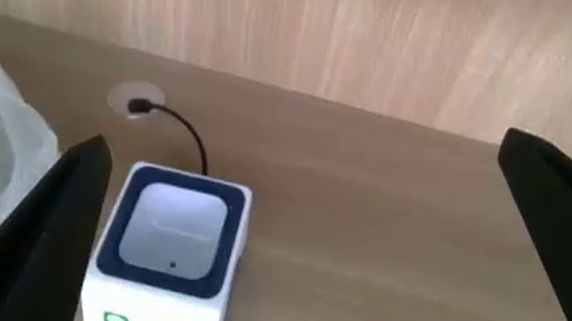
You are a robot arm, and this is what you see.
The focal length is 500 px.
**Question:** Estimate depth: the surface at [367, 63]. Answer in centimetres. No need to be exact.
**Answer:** around 54 cm

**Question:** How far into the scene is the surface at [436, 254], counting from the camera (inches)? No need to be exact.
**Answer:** around 19 in

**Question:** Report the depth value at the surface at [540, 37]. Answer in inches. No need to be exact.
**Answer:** around 19 in

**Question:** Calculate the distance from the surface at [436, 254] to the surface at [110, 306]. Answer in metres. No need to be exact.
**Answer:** around 0.30 m

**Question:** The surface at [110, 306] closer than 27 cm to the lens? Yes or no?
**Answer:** no

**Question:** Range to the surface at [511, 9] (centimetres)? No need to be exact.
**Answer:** around 47 cm

